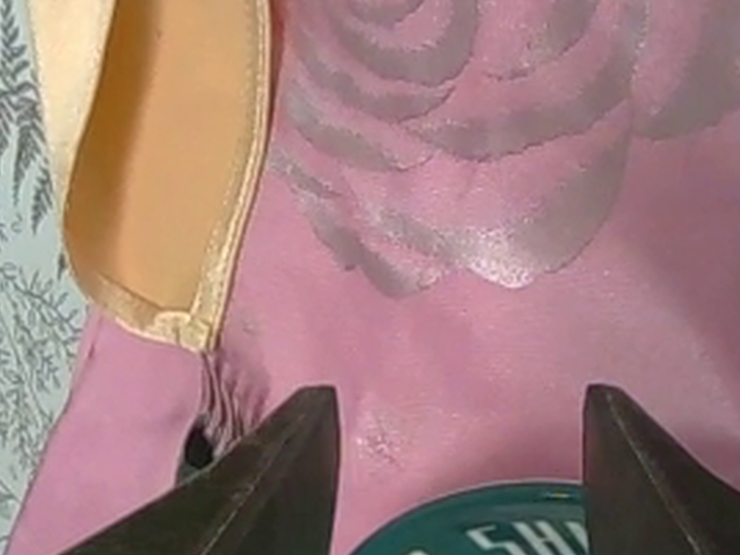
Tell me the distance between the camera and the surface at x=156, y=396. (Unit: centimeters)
30.5

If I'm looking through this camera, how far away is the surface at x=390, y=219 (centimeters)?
23.3

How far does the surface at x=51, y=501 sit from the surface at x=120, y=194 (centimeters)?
11.1

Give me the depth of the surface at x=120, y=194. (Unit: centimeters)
27.6

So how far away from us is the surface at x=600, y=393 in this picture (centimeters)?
13.7

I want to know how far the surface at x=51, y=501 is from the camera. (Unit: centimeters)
33.5

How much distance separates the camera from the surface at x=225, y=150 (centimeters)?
25.7

